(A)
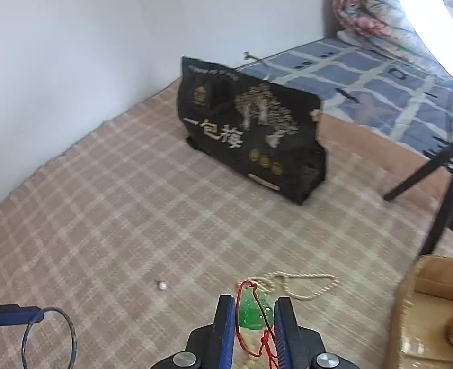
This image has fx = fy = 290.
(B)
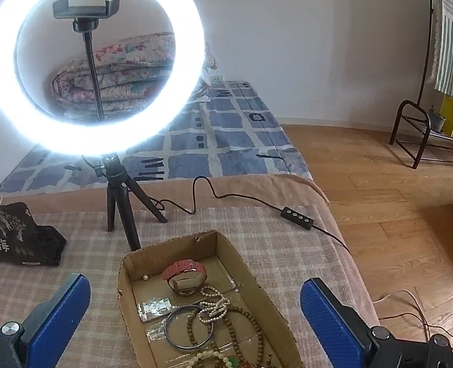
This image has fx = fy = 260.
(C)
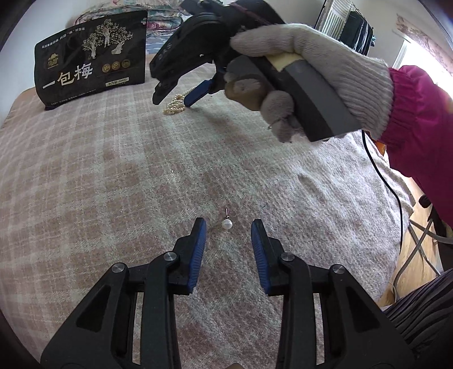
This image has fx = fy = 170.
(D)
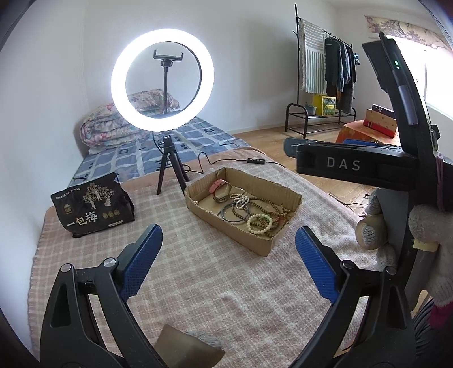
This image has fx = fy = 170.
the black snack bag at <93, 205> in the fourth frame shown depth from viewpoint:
14.5 inches
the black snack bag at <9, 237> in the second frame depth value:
13.6 inches
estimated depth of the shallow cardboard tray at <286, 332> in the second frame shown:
10.6 inches
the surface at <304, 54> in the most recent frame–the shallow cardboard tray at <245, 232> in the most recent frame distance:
81.8 inches
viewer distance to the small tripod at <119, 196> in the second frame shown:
14.4 inches
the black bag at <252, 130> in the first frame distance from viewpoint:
14.9 inches
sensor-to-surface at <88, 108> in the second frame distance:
40.0 inches
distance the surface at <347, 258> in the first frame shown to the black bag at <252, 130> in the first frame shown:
7.9 inches
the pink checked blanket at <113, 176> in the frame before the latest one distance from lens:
5.8 inches
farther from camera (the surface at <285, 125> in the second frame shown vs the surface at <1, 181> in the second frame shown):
The surface at <285, 125> in the second frame shown
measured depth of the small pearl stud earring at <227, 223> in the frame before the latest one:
5.7 inches
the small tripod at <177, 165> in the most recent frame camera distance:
18.6 inches
